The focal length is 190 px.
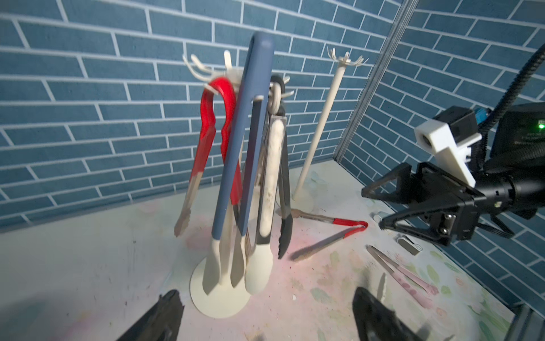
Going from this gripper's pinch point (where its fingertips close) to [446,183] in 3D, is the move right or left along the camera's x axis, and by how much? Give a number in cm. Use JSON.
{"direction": "right", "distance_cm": 22.7}

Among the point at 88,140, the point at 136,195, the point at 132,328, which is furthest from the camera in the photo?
the point at 136,195

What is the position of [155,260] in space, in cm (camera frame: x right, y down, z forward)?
(-25.4, 16.6, 43.8)

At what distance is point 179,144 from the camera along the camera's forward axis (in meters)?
0.544

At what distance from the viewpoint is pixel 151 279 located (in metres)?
0.409

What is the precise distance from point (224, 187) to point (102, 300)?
0.393m

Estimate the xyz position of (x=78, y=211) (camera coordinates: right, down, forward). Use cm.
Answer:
(-49.5, 6.9, 50.1)

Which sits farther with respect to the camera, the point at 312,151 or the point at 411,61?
the point at 411,61

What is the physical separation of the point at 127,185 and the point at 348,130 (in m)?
0.892

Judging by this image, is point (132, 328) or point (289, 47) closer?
point (132, 328)

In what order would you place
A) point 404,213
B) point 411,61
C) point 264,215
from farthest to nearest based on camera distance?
point 411,61, point 404,213, point 264,215

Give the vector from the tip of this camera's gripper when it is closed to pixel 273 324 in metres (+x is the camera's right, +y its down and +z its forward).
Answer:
(0.015, 0.224, 0.299)

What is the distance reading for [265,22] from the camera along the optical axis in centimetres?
46.1

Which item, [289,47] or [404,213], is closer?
[404,213]

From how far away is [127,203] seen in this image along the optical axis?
0.528 meters

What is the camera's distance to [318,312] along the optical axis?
428 millimetres

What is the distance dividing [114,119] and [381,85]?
896 millimetres

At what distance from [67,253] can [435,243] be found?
0.673 m

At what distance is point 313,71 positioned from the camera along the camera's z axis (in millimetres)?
615

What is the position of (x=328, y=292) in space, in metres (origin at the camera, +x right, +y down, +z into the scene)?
(0.150, 0.250, 0.462)

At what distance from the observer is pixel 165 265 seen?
0.434m

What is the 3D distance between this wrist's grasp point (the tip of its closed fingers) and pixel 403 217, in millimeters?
232

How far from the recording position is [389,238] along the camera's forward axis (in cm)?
62.6

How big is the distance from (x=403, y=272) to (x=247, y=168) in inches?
23.88

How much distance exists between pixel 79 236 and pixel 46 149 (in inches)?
7.46

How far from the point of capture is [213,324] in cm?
37.1

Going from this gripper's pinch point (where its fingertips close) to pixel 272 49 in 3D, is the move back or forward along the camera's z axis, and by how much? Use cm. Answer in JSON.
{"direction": "forward", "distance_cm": 3.8}
